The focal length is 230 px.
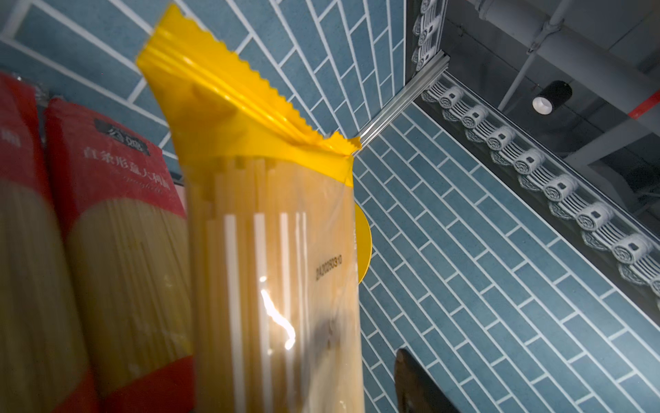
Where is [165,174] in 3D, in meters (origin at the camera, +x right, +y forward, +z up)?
(-0.148, 0.221, 0.046)

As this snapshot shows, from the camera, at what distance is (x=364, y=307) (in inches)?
25.33

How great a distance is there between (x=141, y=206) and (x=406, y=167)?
60.9cm

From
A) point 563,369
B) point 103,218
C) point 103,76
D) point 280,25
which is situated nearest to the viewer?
point 103,218

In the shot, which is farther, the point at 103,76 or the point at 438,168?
the point at 438,168

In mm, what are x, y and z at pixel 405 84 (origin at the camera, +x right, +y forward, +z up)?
(230, 629, 358)

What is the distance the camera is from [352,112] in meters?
0.571

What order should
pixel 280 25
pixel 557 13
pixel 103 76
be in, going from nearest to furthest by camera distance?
pixel 103 76 < pixel 280 25 < pixel 557 13

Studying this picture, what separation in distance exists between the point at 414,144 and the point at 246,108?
2.181ft

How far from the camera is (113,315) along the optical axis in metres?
0.115

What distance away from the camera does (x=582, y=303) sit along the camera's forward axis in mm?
481

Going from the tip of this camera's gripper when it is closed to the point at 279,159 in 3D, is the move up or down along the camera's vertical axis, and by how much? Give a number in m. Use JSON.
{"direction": "up", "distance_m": 0.067}

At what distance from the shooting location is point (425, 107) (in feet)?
2.075

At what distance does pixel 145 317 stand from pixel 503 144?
0.722 metres

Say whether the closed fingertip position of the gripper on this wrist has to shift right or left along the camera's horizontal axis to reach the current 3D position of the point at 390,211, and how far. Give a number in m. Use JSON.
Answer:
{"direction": "right", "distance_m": 0.193}

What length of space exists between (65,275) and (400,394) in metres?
0.160

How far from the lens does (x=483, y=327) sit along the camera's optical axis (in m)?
0.541

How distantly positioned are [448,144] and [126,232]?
676 millimetres

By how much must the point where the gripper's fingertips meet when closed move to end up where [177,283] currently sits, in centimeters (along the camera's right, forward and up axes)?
(-9.2, 5.6, 1.6)

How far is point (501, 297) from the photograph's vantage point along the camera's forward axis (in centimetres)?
53.3

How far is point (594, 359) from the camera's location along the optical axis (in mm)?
470

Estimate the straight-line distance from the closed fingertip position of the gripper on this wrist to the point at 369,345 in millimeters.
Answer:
607

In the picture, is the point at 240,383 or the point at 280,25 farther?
the point at 280,25

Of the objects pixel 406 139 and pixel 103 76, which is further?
pixel 406 139

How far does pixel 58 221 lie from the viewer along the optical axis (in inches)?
5.16

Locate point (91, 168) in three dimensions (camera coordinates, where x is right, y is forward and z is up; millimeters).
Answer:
(-157, 159, 37)

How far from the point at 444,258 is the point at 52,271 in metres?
0.648
